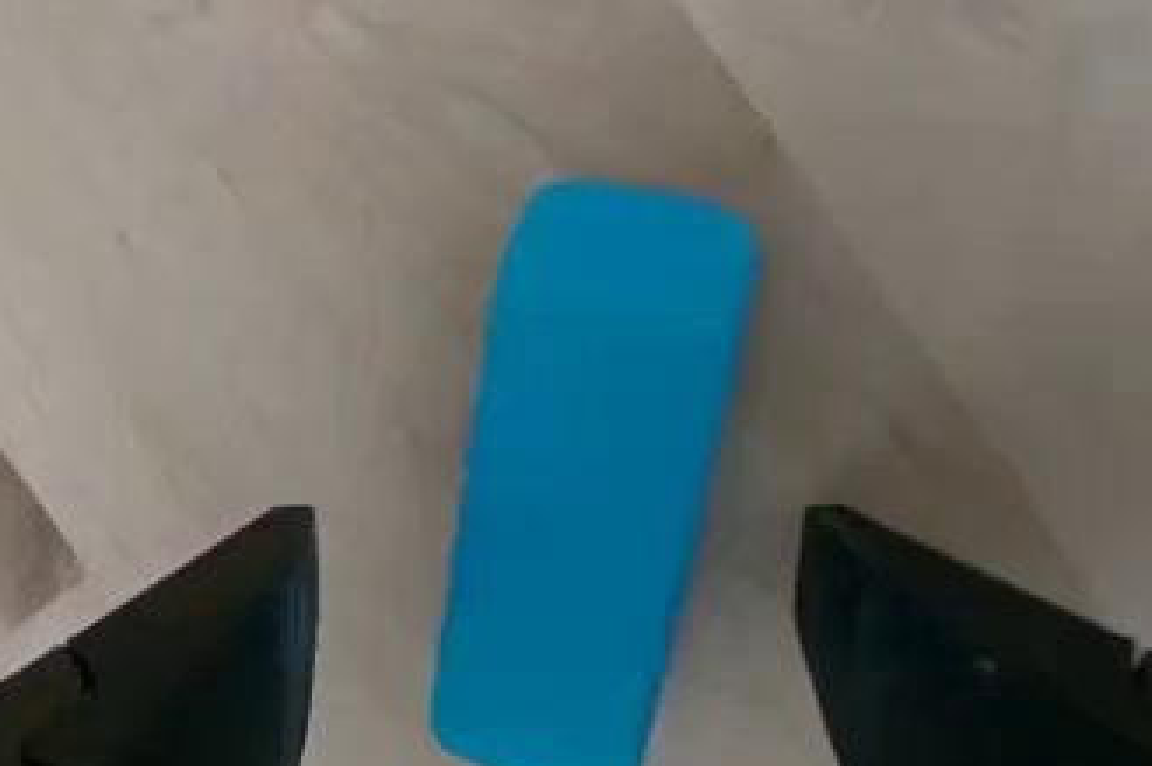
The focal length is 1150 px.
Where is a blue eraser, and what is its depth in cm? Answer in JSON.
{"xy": [597, 480], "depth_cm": 9.8}
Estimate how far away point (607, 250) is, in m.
0.093
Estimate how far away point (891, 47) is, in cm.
8.7
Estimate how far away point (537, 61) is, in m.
0.096
